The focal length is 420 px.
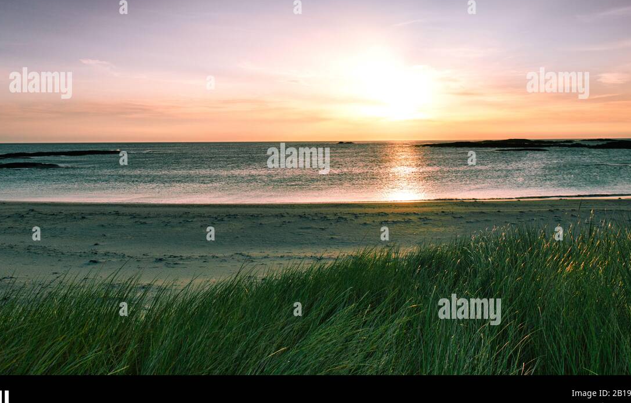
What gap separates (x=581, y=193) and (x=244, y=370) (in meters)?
24.9

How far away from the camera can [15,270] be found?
7066mm

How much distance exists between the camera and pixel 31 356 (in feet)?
8.38

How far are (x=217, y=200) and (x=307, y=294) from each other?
17967mm

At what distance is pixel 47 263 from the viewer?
8210 millimetres

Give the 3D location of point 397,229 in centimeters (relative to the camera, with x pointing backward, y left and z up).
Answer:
(-1206, -234, -78)

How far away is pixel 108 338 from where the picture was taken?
2.91 m

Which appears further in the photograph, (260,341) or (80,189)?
(80,189)

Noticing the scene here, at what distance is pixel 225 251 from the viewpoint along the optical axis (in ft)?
31.3

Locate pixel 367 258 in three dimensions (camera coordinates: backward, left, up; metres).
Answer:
(-5.17, -0.63, -0.69)

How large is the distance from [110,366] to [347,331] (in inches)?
64.3

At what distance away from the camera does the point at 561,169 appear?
4221 cm

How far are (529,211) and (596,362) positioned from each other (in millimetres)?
12874

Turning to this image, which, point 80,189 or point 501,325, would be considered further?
point 80,189

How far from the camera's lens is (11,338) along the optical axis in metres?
2.75

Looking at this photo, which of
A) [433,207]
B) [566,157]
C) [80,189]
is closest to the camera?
[433,207]

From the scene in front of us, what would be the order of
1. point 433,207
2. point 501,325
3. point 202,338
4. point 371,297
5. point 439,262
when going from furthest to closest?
point 433,207
point 439,262
point 371,297
point 501,325
point 202,338

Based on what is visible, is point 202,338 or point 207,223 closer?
point 202,338

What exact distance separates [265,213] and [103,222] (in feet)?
17.0

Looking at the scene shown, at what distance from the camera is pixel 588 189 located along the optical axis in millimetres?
24828

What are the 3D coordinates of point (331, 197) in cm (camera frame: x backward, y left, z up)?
(-2226, -81, 24)

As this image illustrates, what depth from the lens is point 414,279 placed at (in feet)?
14.8

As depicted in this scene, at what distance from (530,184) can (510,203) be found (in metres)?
14.5
